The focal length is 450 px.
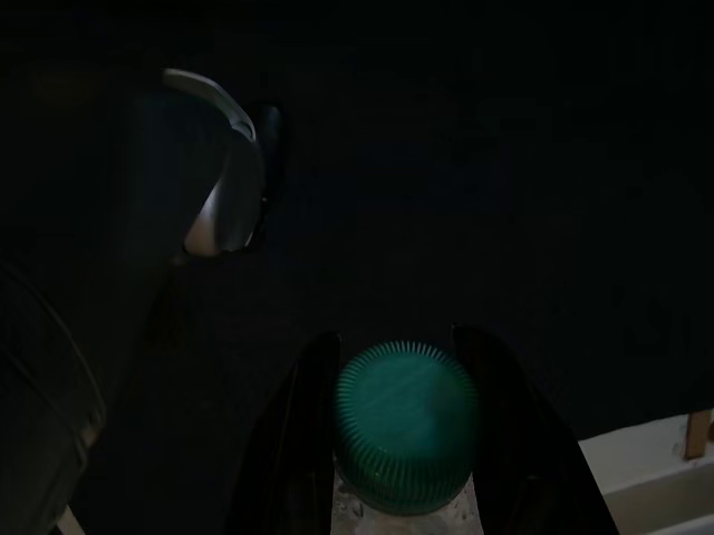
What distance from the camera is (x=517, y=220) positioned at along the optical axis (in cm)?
59.8

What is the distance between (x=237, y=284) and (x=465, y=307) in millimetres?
309

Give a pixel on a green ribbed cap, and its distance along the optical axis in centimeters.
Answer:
(408, 421), 7.8 centimeters

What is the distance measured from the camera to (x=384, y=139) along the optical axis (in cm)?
54.8

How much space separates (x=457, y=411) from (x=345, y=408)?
0.79 inches

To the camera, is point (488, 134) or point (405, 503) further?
point (488, 134)

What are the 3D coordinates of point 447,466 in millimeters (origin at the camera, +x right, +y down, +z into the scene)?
(14, 34, 75)

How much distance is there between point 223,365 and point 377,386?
55.2 cm

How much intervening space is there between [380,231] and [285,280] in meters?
0.139

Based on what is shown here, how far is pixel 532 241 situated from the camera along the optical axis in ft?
1.994

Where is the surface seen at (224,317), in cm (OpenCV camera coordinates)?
(-17.8, 6.8, 57.3)

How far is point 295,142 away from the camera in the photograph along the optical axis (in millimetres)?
535

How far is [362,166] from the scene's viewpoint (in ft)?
1.811

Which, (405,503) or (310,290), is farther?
(310,290)

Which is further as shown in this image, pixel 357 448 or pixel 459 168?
pixel 459 168

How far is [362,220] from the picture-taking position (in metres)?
0.569

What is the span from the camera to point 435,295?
60.8 cm

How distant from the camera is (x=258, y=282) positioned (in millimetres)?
570
